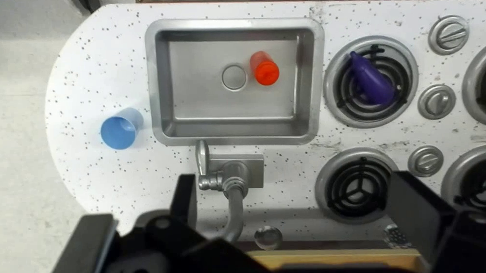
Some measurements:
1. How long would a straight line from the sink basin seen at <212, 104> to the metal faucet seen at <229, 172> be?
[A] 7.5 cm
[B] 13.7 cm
B
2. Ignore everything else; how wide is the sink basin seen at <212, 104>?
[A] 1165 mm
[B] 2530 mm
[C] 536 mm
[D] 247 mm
D
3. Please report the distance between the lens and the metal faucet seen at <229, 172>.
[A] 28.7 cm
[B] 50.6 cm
B
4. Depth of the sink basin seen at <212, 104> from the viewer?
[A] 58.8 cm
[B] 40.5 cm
A
